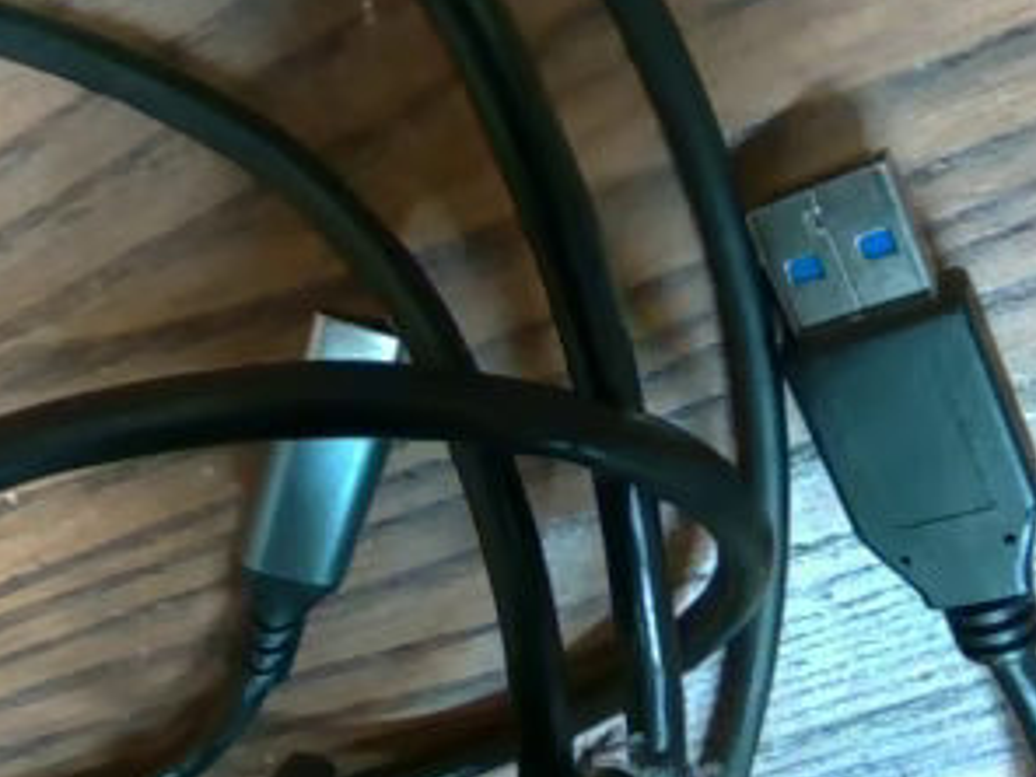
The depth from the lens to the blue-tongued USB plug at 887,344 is 0.10 m.
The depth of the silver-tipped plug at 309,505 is 0.11 m.
